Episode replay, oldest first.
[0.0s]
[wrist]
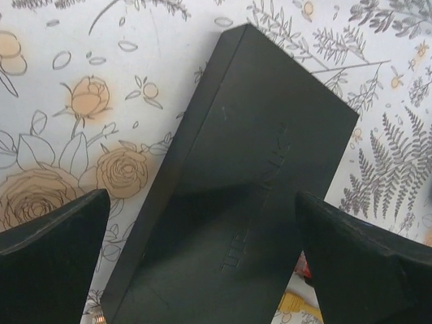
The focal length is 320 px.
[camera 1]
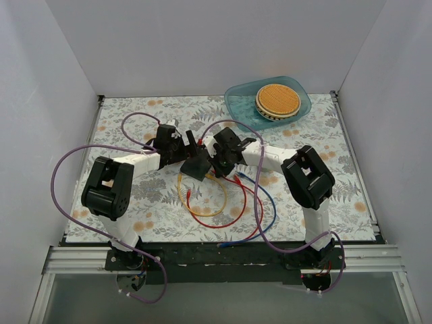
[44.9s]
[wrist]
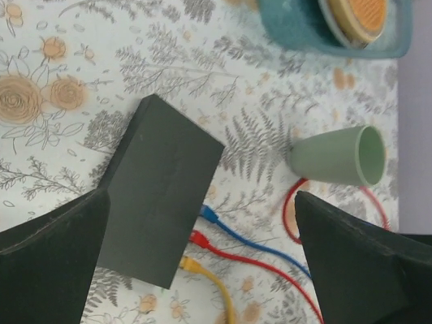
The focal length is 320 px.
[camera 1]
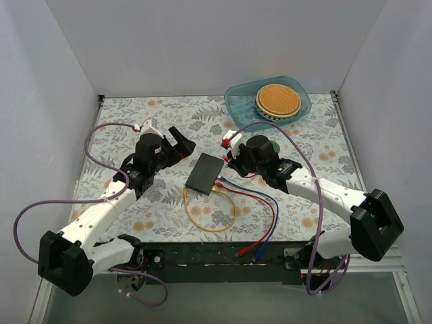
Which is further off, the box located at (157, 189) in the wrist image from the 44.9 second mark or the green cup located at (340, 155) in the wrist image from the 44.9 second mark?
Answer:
the green cup
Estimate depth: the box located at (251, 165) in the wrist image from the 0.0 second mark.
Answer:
16.7 centimetres
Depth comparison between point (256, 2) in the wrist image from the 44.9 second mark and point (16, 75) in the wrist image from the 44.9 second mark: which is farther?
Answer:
point (256, 2) in the wrist image from the 44.9 second mark
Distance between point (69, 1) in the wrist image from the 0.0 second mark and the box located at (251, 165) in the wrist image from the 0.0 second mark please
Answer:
11.4 centimetres
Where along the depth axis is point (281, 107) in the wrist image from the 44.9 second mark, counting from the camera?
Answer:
45.3 centimetres
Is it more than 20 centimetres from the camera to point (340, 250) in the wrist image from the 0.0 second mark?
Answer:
no
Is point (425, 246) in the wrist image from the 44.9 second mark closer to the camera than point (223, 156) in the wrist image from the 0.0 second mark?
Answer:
yes
